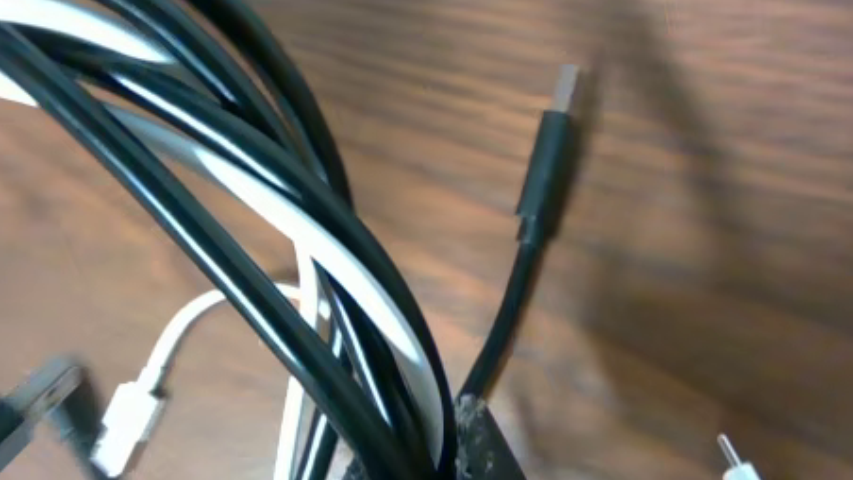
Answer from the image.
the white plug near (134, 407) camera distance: 0.194 metres
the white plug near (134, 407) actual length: 0.028 metres
